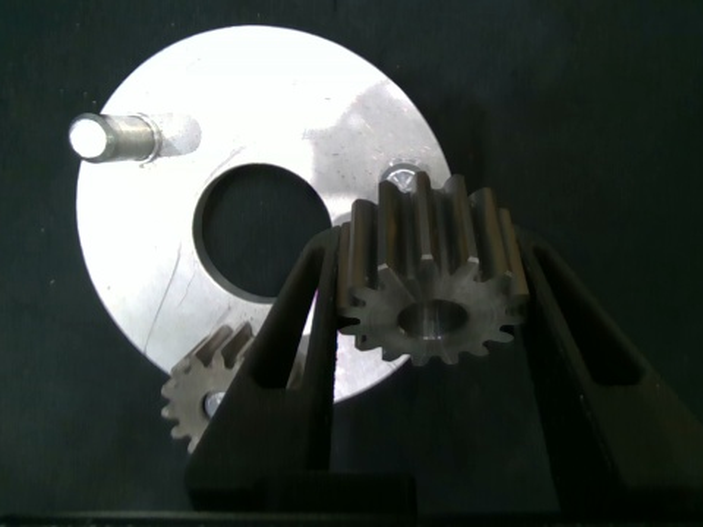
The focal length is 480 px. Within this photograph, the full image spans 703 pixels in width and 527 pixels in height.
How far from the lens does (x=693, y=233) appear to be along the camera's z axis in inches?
6.19

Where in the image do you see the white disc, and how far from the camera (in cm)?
(271, 110), 16.2 cm

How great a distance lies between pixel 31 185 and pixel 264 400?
161mm

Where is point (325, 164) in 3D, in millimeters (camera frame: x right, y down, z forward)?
(-9, -34, 164)

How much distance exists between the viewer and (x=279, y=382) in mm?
84

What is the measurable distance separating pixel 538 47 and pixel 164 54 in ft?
0.403

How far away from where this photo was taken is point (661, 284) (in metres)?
0.163

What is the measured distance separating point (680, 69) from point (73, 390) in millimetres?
257

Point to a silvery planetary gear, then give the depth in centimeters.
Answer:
[435,286], 9.3 centimeters

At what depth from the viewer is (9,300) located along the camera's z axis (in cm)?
19.8

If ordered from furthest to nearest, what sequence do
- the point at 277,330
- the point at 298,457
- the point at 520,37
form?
the point at 520,37, the point at 277,330, the point at 298,457

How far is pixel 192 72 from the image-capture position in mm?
162

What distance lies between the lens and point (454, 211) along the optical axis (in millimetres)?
100

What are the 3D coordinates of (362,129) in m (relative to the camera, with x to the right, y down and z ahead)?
(0.004, -0.045, 0.160)

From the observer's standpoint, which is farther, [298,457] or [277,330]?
[277,330]

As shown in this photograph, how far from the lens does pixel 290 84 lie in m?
0.159

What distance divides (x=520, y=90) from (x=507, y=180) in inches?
1.18

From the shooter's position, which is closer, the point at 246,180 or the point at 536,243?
the point at 536,243

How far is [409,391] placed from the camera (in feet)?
0.612
